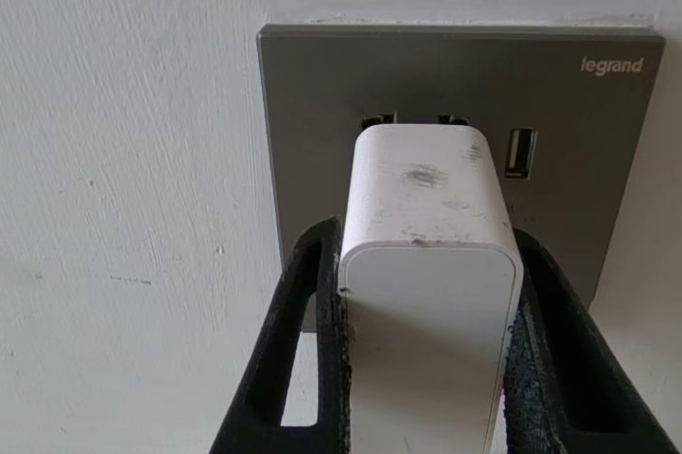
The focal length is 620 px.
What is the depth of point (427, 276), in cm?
10.1
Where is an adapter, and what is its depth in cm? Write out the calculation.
Position in the image: (426, 298)
Opposite edges: (343, 299), (519, 299)
Span in the image = 519 - 343 = 176 px
Real span: about 2.9 cm
Distance = focal length * real span / span in the image = 620 * 2.9 / 176 = 10.2 cm
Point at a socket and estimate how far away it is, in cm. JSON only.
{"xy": [594, 166], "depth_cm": 14.1}
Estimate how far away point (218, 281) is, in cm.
18.0
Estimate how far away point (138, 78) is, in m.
0.144
